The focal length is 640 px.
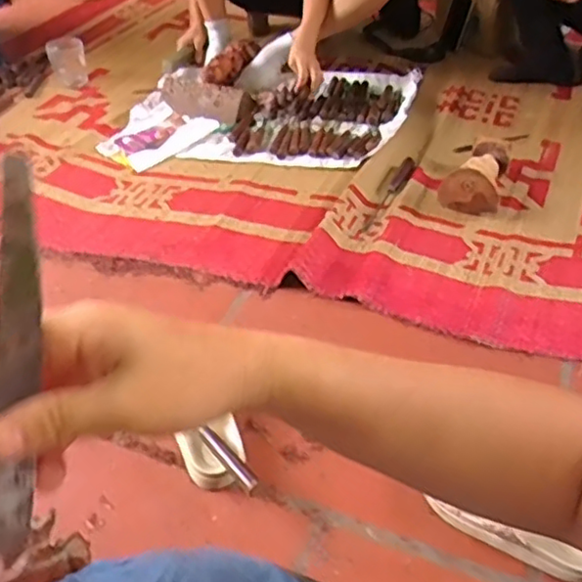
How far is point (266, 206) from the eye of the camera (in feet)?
4.059

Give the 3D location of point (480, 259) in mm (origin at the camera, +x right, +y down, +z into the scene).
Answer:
(329, -54, 1092)

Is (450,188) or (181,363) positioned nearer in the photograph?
(181,363)

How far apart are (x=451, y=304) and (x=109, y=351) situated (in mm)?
800

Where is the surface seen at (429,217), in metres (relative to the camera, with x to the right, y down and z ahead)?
(0.264, -0.139, 1.199)

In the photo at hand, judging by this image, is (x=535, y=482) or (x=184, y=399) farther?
(x=535, y=482)

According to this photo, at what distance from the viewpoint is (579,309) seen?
994 mm

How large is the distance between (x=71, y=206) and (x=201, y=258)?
0.310m

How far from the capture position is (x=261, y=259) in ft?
3.659

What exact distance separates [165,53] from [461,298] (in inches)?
47.49

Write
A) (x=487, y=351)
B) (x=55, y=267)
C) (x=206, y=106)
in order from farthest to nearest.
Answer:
(x=206, y=106), (x=55, y=267), (x=487, y=351)

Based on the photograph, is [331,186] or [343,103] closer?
[331,186]

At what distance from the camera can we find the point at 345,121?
4.734 ft

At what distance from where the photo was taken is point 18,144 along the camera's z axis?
1.425 m

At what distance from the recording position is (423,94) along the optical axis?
1534 mm

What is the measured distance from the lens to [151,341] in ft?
0.941

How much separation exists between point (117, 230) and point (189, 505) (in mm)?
577

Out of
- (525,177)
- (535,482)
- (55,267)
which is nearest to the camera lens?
(535,482)

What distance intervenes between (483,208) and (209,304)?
53.2cm

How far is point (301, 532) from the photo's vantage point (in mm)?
772

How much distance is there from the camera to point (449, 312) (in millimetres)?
996

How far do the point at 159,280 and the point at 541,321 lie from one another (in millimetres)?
624

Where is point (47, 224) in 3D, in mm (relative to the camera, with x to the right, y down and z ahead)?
(-443, -123, 1208)
